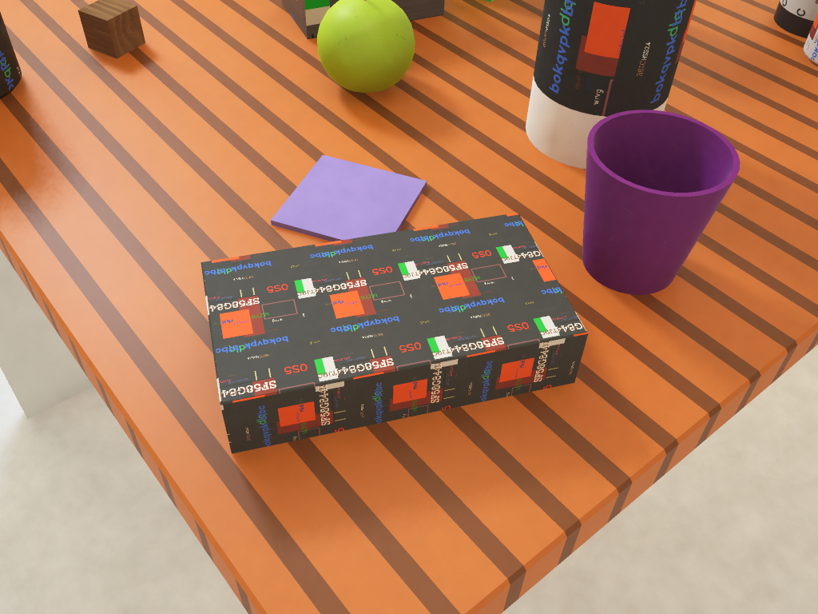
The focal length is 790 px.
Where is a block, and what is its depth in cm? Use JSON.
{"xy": [112, 27], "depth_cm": 58.4}
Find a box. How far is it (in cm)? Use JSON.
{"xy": [385, 328], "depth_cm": 36.3}
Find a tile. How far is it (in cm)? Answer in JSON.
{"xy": [348, 201], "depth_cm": 48.1}
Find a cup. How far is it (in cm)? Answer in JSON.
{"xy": [641, 219], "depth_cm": 39.0}
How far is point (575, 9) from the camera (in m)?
0.453
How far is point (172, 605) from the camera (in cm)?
124.1
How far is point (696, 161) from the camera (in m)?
0.426
